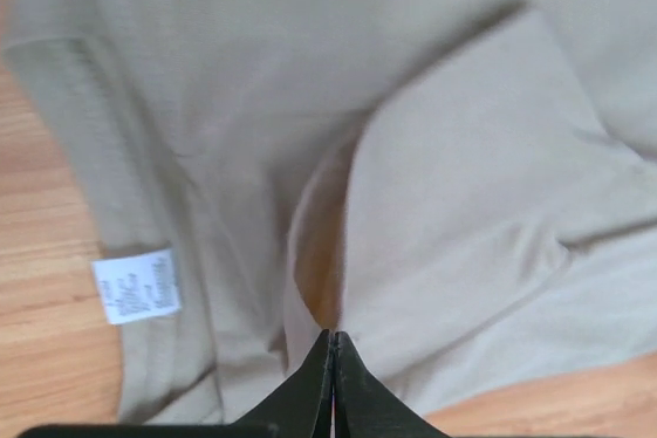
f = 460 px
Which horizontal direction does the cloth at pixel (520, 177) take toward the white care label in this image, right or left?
left

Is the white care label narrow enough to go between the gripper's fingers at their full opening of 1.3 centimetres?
no

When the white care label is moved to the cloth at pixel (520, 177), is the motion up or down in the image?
up

